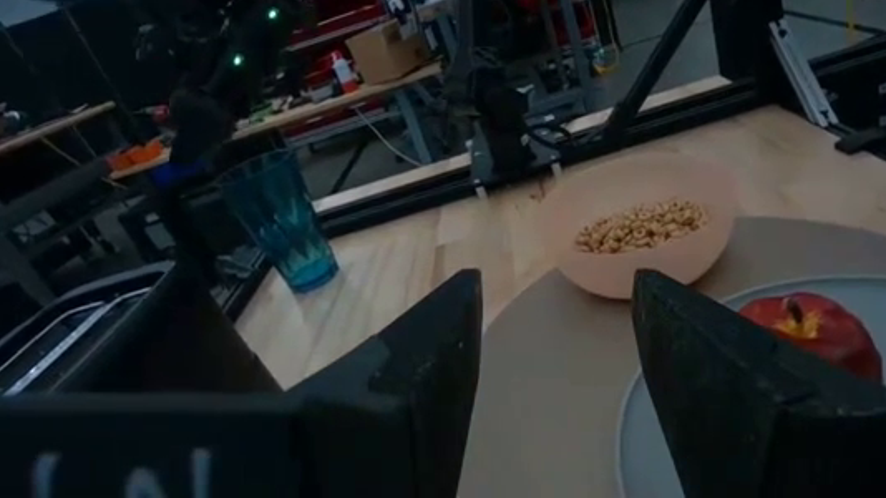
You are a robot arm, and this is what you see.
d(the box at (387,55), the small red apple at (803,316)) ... 2.60 m.
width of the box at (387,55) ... 0.25 m.
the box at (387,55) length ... 0.37 m.
